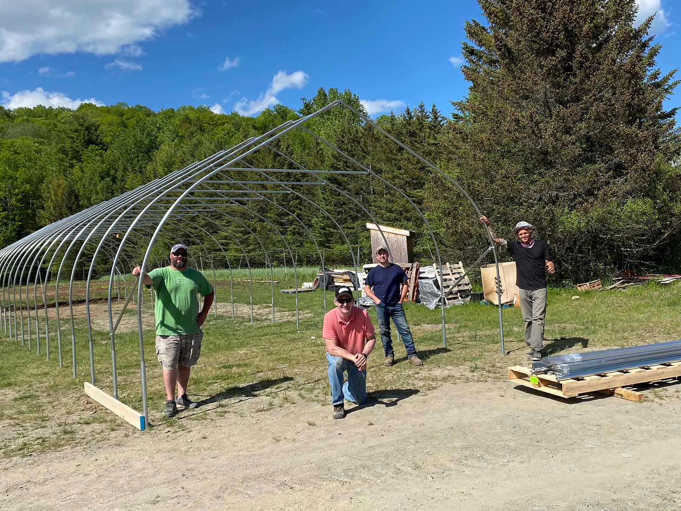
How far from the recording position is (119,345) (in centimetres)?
1360

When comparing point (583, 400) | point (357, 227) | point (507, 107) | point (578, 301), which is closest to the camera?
point (583, 400)

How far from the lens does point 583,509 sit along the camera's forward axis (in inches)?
150

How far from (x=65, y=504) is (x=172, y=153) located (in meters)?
54.8

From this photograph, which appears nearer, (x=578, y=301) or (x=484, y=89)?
(x=578, y=301)

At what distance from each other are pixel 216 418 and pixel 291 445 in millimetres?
1565

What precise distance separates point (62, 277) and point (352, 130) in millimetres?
22556

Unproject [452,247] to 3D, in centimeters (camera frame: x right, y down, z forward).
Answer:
(441, -32, 2245)

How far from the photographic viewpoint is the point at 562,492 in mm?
4125

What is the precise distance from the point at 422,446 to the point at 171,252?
3786mm

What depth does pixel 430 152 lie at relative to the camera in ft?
108

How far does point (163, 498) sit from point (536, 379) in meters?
4.40

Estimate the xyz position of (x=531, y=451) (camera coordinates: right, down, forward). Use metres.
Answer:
(1.71, 1.75, 5.04)

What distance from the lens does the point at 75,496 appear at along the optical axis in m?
4.88

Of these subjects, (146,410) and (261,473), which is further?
(146,410)

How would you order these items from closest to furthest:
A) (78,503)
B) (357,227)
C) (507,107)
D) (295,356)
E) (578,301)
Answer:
(78,503)
(295,356)
(578,301)
(507,107)
(357,227)

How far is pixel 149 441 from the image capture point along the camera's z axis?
6.24 meters

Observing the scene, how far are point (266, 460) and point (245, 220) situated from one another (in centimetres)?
3853

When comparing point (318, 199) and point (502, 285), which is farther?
point (318, 199)

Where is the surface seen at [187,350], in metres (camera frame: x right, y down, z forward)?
(-1.88, 1.18, 7.19)

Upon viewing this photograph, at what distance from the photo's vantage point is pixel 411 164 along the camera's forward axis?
34023mm

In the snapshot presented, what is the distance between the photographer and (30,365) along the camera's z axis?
11.8 metres

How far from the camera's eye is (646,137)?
17.7 meters
